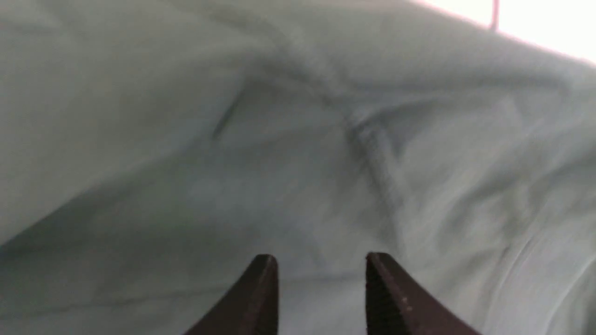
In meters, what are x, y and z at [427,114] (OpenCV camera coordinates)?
(0.051, -0.026, 0.179)

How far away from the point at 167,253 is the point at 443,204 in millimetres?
118

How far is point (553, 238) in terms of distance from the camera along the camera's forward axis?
0.587ft

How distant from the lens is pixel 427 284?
0.580 ft

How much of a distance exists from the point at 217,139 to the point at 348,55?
6.6 cm

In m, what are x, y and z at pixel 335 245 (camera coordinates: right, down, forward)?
(0.012, 0.030, 0.178)

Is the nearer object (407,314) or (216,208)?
(407,314)

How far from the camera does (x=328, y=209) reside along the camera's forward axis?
178mm

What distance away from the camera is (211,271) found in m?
0.18

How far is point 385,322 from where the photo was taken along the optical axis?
0.307 ft

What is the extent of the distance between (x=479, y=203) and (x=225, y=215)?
10.8 centimetres

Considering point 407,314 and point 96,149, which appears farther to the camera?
point 96,149

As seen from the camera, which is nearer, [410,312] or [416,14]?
[410,312]

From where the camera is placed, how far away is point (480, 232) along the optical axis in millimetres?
178

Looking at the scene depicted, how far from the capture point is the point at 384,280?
9.6cm

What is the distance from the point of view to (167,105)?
0.18 metres

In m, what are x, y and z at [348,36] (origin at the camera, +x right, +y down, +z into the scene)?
(0.018, -0.059, 0.180)

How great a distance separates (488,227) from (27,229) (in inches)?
7.62

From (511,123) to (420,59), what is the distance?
0.05 metres

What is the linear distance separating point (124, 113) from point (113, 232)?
50mm

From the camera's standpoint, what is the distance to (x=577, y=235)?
179 mm
